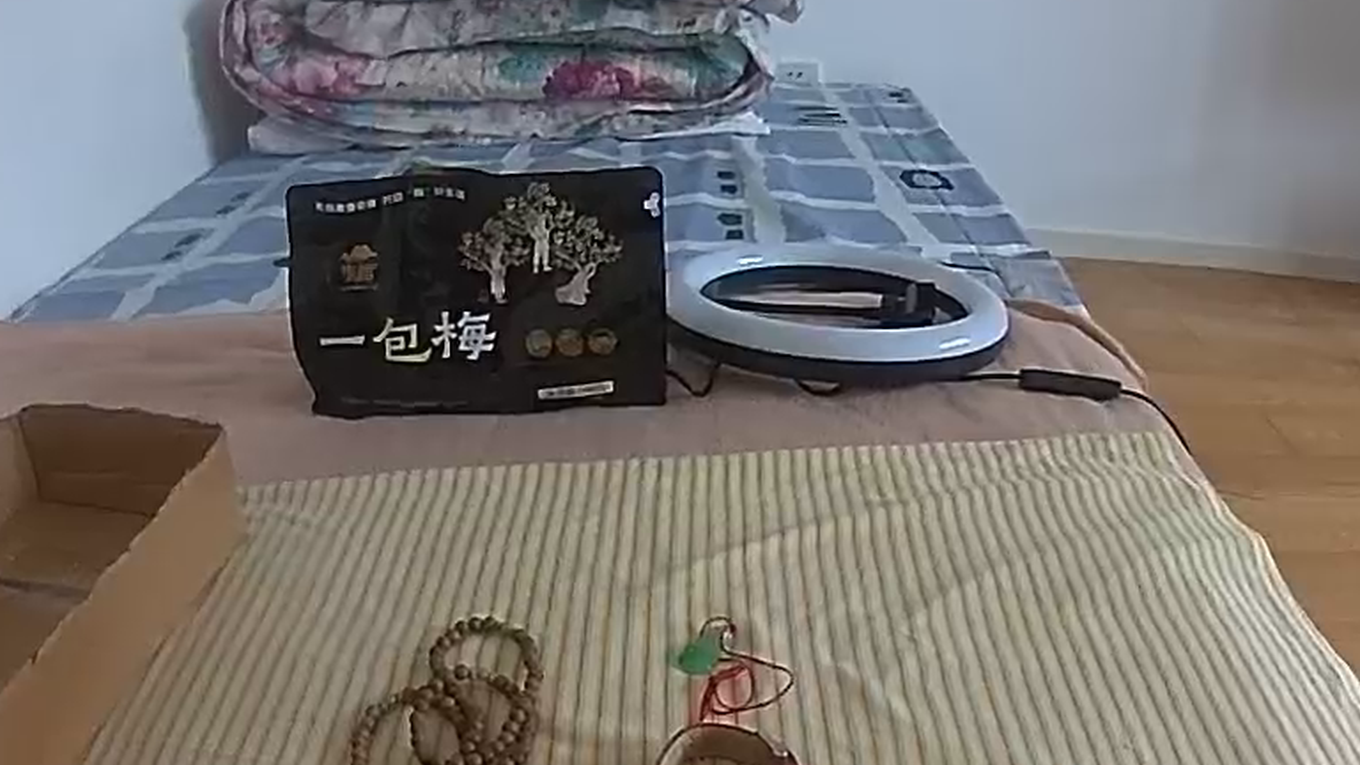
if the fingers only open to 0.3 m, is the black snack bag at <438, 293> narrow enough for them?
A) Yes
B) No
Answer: A
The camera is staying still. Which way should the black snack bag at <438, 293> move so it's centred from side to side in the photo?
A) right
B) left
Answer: A
